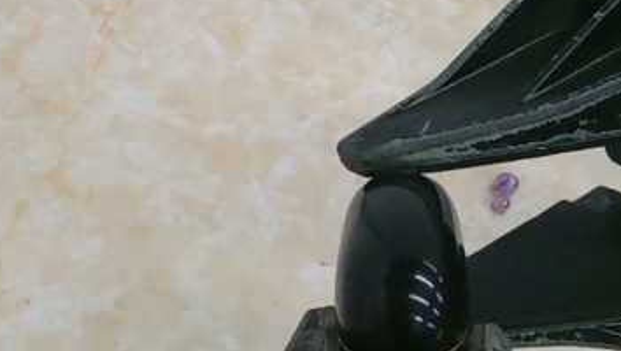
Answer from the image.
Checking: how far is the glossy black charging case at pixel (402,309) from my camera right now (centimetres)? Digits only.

11.5

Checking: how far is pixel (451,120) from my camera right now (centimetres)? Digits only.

15.0

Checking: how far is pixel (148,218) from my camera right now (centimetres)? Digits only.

51.4

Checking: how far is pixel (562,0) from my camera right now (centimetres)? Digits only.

17.1

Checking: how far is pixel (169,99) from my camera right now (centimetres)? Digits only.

58.0

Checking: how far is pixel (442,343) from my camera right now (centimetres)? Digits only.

11.5

